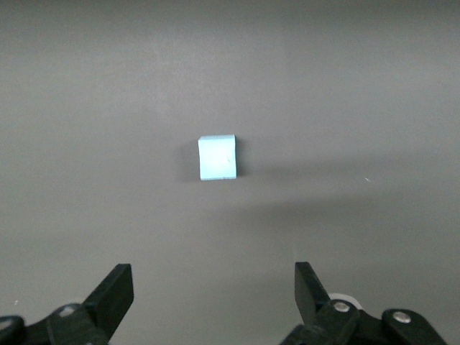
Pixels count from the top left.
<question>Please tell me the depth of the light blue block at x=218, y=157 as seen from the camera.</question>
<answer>44.3 centimetres</answer>
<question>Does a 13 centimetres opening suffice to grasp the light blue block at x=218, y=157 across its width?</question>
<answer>Yes</answer>
